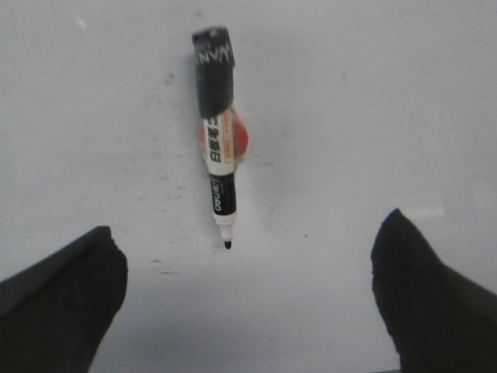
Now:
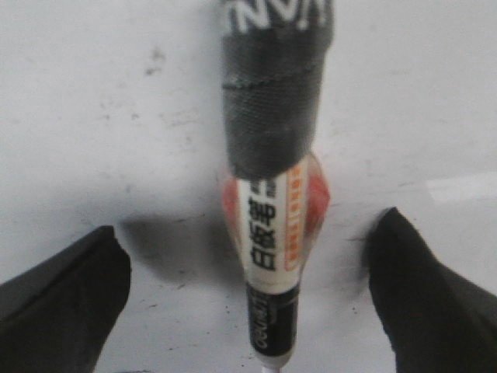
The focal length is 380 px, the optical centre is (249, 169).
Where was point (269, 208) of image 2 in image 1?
[215, 130]
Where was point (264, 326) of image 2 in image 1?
[218, 196]
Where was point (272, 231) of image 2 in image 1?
[218, 142]
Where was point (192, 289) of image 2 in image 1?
[185, 198]
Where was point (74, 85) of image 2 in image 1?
[134, 89]
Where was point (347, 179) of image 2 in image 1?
[256, 131]
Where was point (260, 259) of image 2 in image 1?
[214, 157]
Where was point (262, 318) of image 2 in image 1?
[217, 191]
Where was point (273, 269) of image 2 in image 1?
[220, 161]
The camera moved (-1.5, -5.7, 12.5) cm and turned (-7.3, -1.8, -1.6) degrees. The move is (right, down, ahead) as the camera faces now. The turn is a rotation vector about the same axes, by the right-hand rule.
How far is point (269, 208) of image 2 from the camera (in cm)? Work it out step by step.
Match in image 1: (215, 130)
Lens distortion: small
Without the rotation = (215, 130) rotated by (7.3, 1.8, 1.6) degrees = (228, 80)
Shift in y = 80 - 208 = -128 px
Pixels from centre = 80 - 169 = -89 px
Depth = (focal length × move down - pixels from centre × move ahead) / shift = (380 × (-5.7) - (-89) × 12.5) / (-128) = (-2166 - (-1112.5)) / (-128) = -1053.5 / (-128) = 8.2 cm
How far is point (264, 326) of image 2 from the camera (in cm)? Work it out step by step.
Match in image 1: (218, 196)
Lens distortion: small
Without the rotation = (218, 196) rotated by (7.3, 1.8, 1.6) degrees = (230, 147)
Shift in y = 147 - 326 = -179 px
Pixels from centre = 147 - 169 = -22 px
Depth = (focal length × move down - pixels from centre × move ahead) / shift = (380 × (-5.7) - (-22) × 12.5) / (-179) = (-2166 - (-275)) / (-179) = -1891 / (-179) = 10.6 cm
